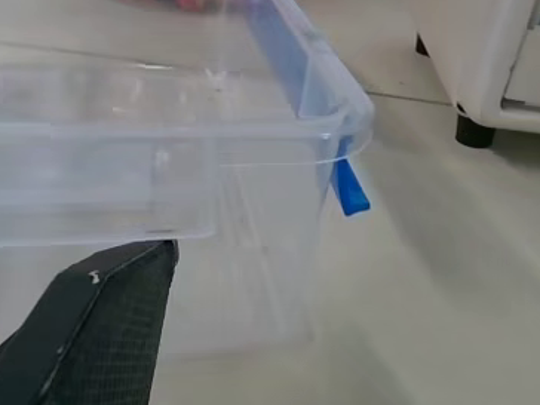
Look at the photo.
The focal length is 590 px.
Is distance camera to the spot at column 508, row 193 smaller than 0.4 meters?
Yes.

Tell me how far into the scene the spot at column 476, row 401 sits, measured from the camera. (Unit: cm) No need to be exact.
15 centimeters.

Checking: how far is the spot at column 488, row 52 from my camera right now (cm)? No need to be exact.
22 centimeters.

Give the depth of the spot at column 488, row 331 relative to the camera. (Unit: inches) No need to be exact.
7 inches.

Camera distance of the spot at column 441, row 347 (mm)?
162 millimeters.

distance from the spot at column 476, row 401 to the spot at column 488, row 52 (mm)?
136 millimeters.

